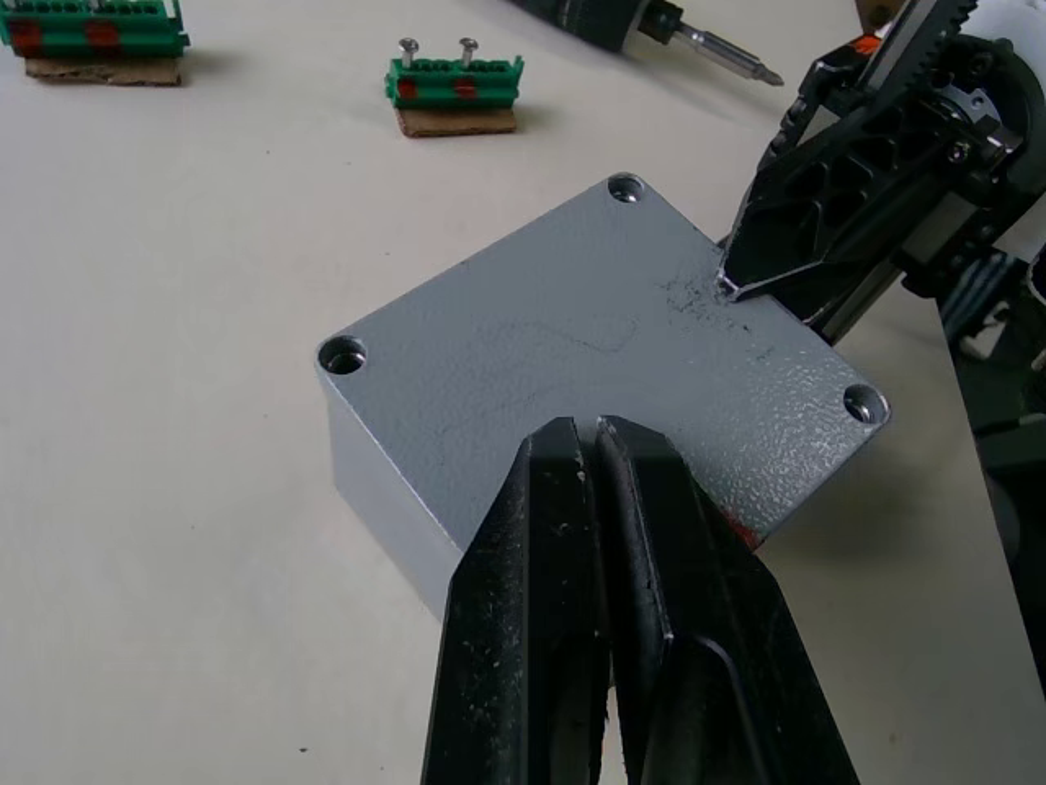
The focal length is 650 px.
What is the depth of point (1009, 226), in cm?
13.7
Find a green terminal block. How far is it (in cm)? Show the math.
Pixel: (466, 82)
Edge pixels: (388, 74), (520, 74)
Size in the image = 520 - 388 = 132 px
True size ~ 4.5 cm
Distance = focal length * true size / size in the image = 650 * 4.5 / 132 = 22.2 cm
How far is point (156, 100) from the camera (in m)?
0.195
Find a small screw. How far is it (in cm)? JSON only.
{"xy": [469, 44], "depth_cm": 20.9}
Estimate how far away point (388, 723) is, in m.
0.129
